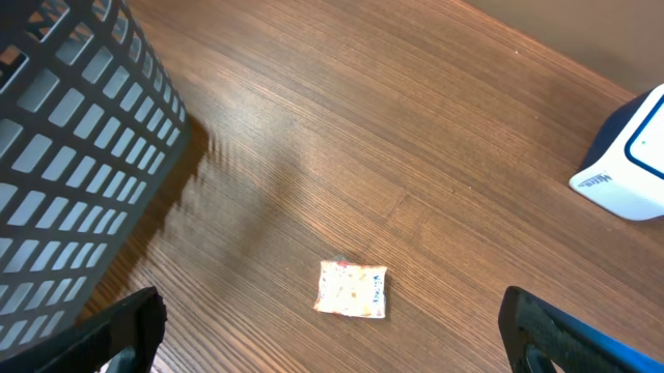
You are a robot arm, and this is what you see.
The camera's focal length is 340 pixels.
The packet measures 6.6 centimeters across.
The distance between the lens and the grey plastic basket is 25.5 centimeters.
The straight-line distance between the grey plastic basket @ (95, 127) and the packet @ (351, 283) is 26.2 centimeters.
The depth of the packet is 34.4 centimeters.
